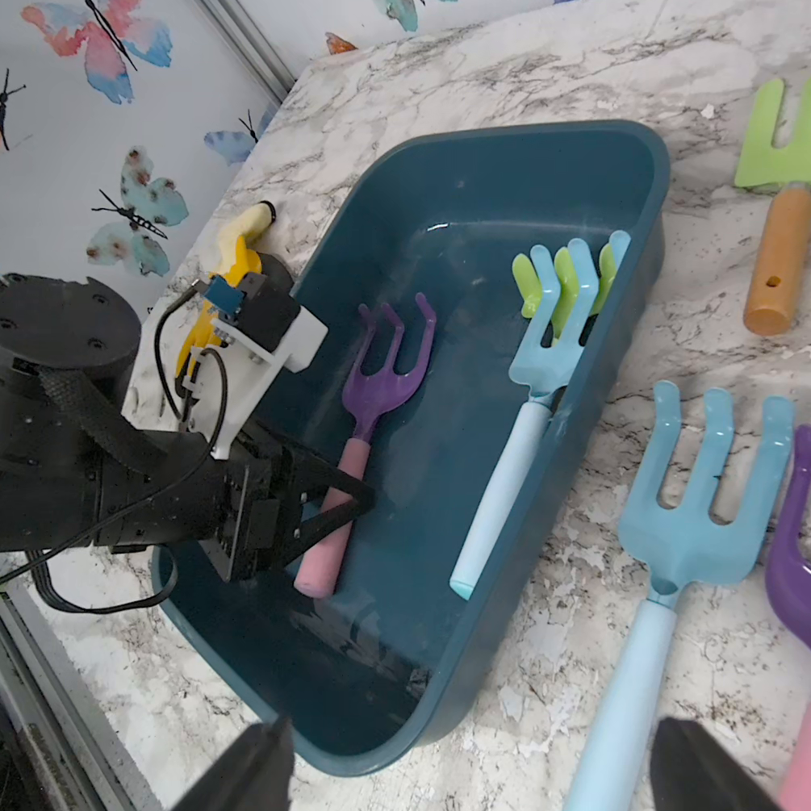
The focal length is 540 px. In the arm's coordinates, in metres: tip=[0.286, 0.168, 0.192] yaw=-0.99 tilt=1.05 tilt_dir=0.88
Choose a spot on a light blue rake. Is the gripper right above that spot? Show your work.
Light blue rake: at (538, 367)
Where the gripper would land: (651, 771)
Error right in the image ≈ -0.027 m
Error up in the image ≈ 0.195 m
Image right, in the arm's axes = (cos(yaw), sin(yaw)) = (cos(-0.99), sin(-0.99)) = (0.549, -0.836)
Image up, in the arm's axes = (-sin(yaw), cos(yaw)) = (0.836, 0.549)
Move = error right × image right + error up × image up = -0.027 × (0.549, -0.836) + 0.195 × (0.836, 0.549) = (0.148, 0.130) m
New position = tip + move = (0.286, 0.168) + (0.148, 0.130) = (0.434, 0.298) m
Length of the move = √(0.148² + 0.130²) = 0.197 m
Lined up (within 0.02 m)? 0.197 ≥ 0.02, so no
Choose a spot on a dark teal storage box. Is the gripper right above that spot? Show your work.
Dark teal storage box: at (649, 223)
Where the gripper would land: (651, 771)
Error right in the image ≈ 0.049 m
Error up in the image ≈ 0.222 m
Image right, in the arm's axes = (cos(yaw), sin(yaw)) = (cos(-0.99), sin(-0.99)) = (0.549, -0.836)
Image up, in the arm's axes = (-sin(yaw), cos(yaw)) = (0.836, 0.549)
Move = error right × image right + error up × image up = 0.049 × (0.549, -0.836) + 0.222 × (0.836, 0.549) = (0.212, 0.081) m
New position = tip + move = (0.286, 0.168) + (0.212, 0.081) = (0.498, 0.249) m
Length of the move = √(0.212² + 0.081²) = 0.227 m
Lined up (within 0.02 m)? 0.227 ≥ 0.02, so no
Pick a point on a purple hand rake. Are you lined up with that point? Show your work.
Purple hand rake: at (386, 378)
Where the gripper would land: (651, 771)
Error right in the image ≈ -0.147 m
Error up in the image ≈ 0.237 m
Image right, in the arm's axes = (cos(yaw), sin(yaw)) = (cos(-0.99), sin(-0.99)) = (0.549, -0.836)
Image up, in the arm's axes = (-sin(yaw), cos(yaw)) = (0.836, 0.549)
Move = error right × image right + error up × image up = -0.147 × (0.549, -0.836) + 0.237 × (0.836, 0.549) = (0.117, 0.253) m
New position = tip + move = (0.286, 0.168) + (0.117, 0.253) = (0.403, 0.421) m
Length of the move = √(0.117² + 0.253²) = 0.279 m
Lined up (within 0.02 m)? 0.279 ≥ 0.02, so no
